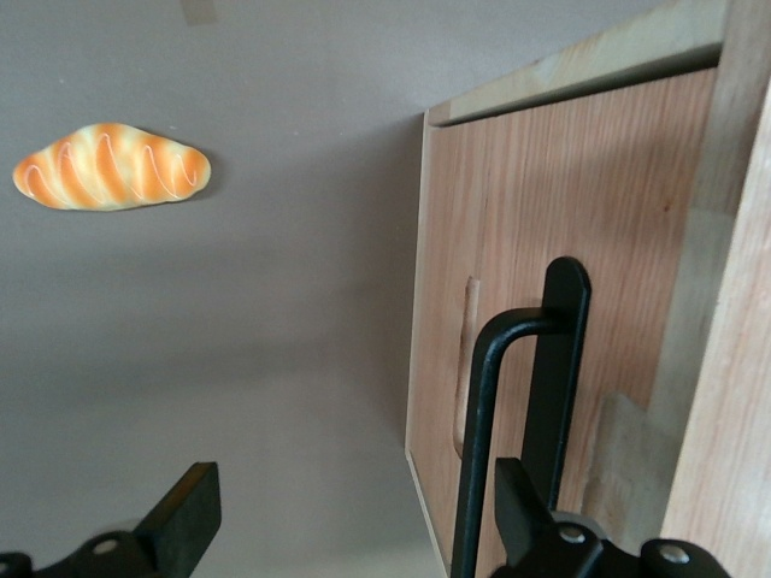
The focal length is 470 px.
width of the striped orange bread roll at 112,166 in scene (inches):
2.5
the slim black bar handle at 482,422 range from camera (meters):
0.190
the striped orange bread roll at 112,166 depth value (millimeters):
343
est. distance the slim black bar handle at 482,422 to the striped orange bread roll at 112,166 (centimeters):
32.2
